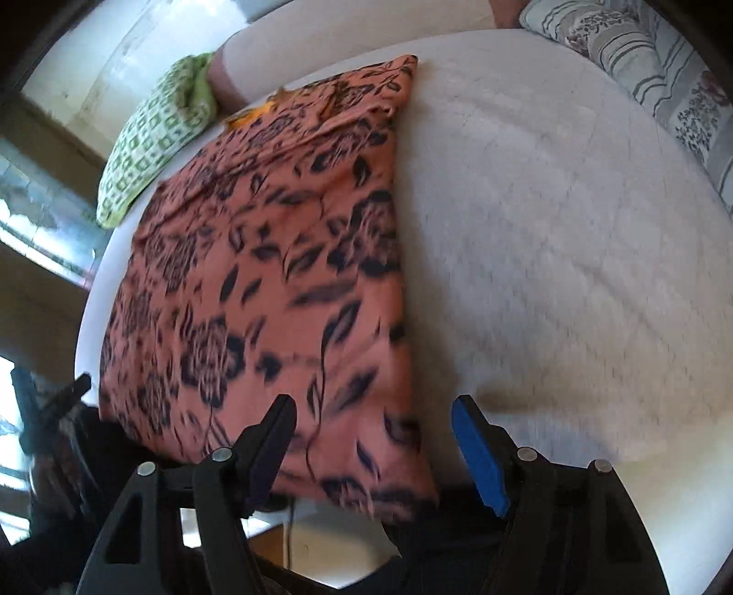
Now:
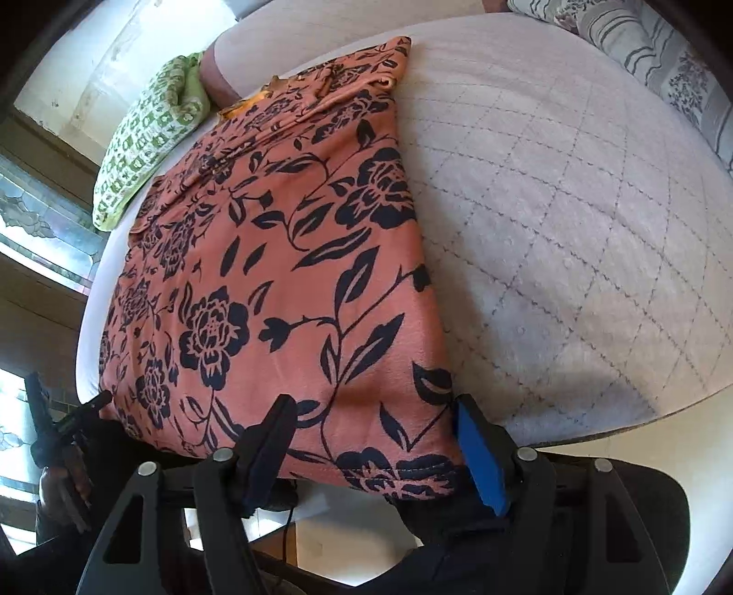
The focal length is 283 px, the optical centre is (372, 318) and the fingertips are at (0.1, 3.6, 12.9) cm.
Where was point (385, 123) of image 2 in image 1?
[382, 159]
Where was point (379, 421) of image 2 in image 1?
[355, 454]
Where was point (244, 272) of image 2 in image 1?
[242, 303]
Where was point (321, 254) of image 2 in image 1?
[312, 296]
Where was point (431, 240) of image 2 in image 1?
[413, 292]
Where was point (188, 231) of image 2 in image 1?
[189, 250]
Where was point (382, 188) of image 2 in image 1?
[372, 236]
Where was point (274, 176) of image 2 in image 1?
[272, 208]
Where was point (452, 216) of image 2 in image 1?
[436, 268]
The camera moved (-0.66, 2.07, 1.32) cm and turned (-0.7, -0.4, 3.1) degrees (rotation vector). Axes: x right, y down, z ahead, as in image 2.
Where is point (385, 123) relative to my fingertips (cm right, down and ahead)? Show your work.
In image 1: (382, 159)
Lens distortion: too large to triangulate
Depth: about 16.4 cm
Right of the camera: about 0.9 cm
Down from the camera: about -13.7 cm
Offset = (right, down, depth) - fingertips = (0.9, -13.7, 16.4) - (0.1, 3.6, 12.9) = (0.8, -17.3, 3.5) cm
Is that point where the fingertips would close? no
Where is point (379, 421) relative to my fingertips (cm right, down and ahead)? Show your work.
In image 1: (355, 454)
Lens distortion: too large to triangulate
Depth: about 10.5 cm
Right of the camera: about 0.3 cm
Down from the camera: about 4.0 cm
Offset = (right, down, depth) - fingertips = (0.3, 4.0, 10.5) - (0.1, 3.6, 12.9) = (0.2, 0.4, -2.4) cm
Is that point where the fingertips would close? yes
